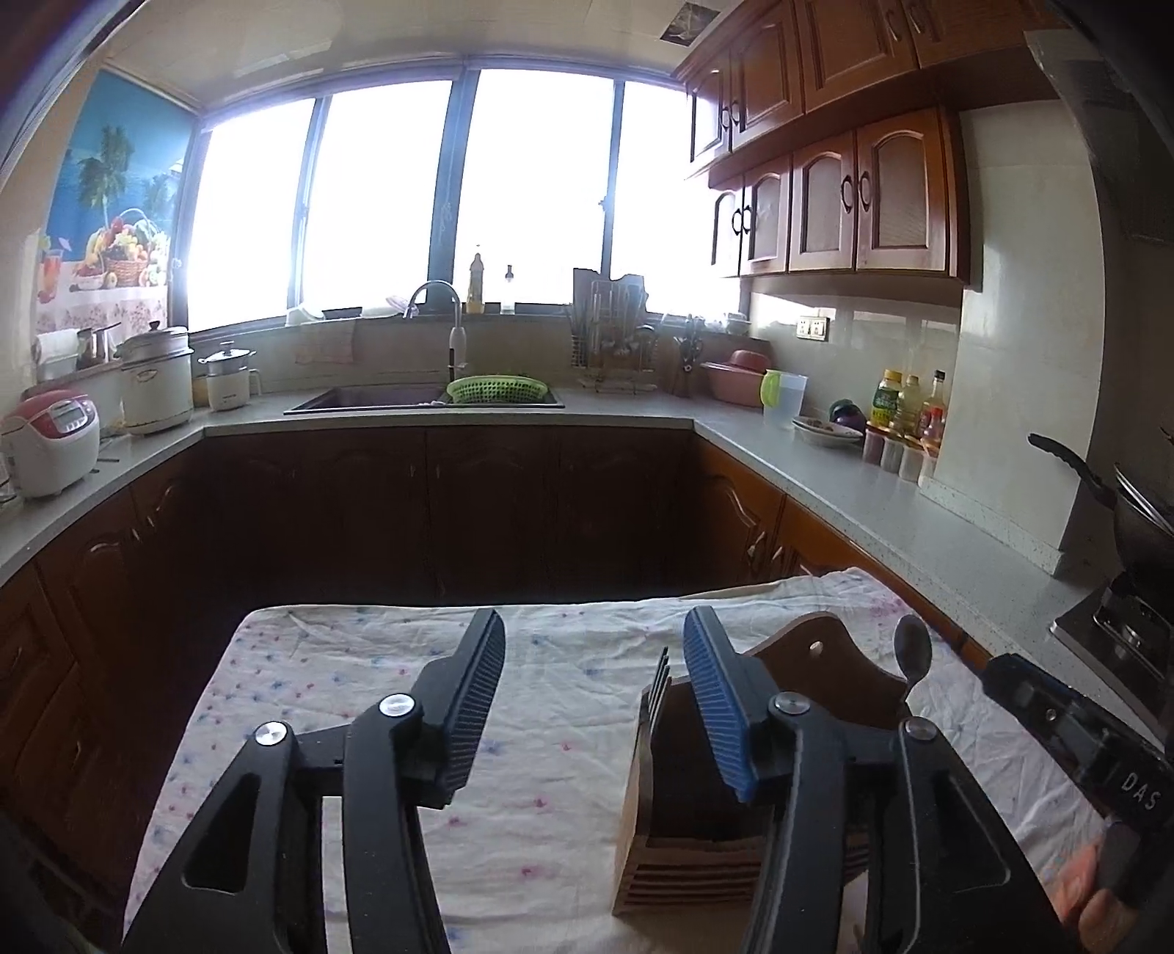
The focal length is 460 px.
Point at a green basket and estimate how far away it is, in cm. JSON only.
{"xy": [496, 390], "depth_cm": 131.3}
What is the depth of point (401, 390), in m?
1.59
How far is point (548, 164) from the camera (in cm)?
154.5
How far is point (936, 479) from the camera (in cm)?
83.2
